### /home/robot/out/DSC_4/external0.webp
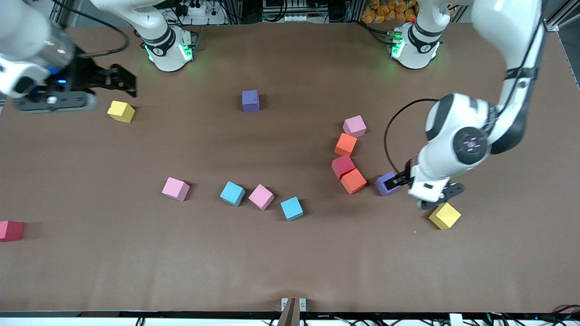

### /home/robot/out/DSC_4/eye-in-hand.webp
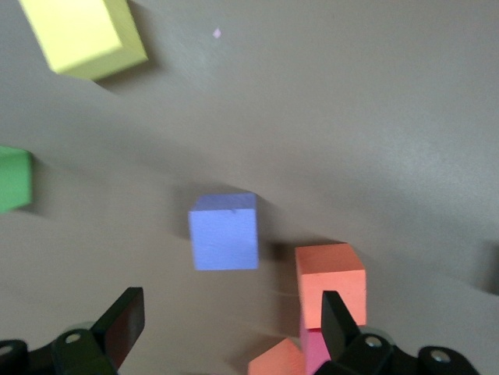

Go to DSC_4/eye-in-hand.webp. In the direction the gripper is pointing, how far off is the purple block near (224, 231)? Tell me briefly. Looks like 115 mm.
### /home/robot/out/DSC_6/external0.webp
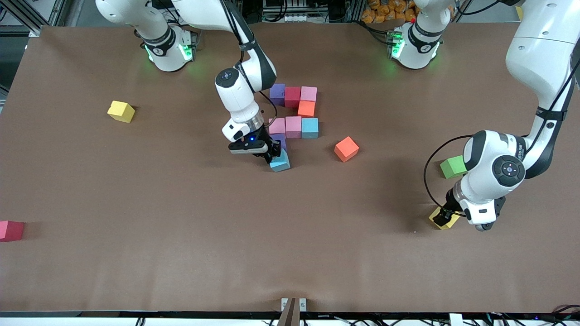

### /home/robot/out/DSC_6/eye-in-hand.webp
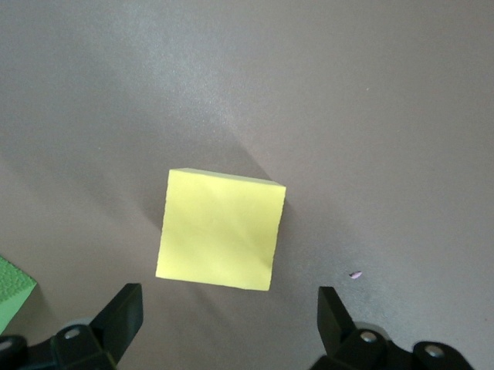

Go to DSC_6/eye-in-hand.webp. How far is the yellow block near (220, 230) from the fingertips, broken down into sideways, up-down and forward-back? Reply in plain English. 5 mm to the left, 40 mm up and 2 mm forward in the hand's frame.
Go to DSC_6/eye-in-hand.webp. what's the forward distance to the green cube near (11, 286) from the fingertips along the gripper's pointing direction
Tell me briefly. Estimated 40 mm.
